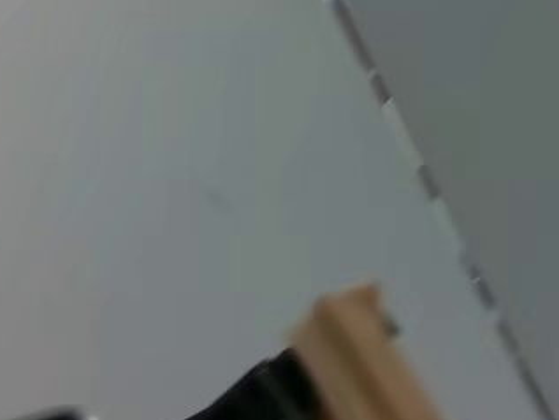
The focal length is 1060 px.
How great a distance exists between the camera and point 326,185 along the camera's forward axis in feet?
3.00

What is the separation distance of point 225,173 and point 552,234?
275mm

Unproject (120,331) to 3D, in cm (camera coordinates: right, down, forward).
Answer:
(-12.2, 9.3, 84.8)

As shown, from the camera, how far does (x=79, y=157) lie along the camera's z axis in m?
0.86

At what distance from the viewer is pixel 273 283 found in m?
0.89

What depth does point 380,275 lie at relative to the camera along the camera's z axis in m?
0.91

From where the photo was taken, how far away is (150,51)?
897 millimetres

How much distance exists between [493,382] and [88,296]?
0.35 metres

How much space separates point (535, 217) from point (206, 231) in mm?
266

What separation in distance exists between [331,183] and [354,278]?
84 mm

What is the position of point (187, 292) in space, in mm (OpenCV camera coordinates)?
(-73, 66, 867)

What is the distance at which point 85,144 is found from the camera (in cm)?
86.8

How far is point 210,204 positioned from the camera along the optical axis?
0.89 meters

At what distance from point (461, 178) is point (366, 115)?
0.399 feet

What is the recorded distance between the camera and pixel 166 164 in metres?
0.88

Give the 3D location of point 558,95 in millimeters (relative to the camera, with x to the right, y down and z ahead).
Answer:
(197, -81, 736)

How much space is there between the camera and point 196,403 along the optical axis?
33.55 inches

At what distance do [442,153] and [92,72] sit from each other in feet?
0.96
